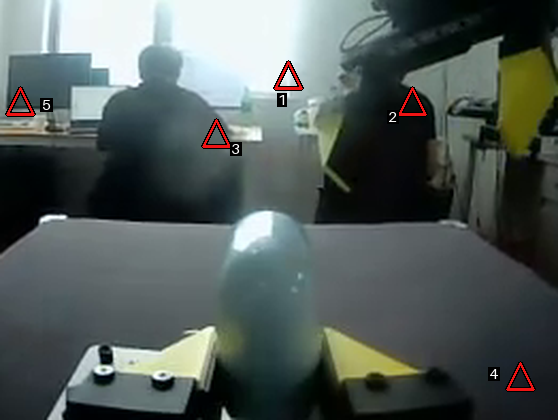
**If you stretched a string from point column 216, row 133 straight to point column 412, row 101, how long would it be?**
81cm

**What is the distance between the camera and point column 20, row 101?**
234cm

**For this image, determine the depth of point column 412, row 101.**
166cm

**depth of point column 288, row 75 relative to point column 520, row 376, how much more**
243cm

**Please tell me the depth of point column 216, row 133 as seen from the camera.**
184cm

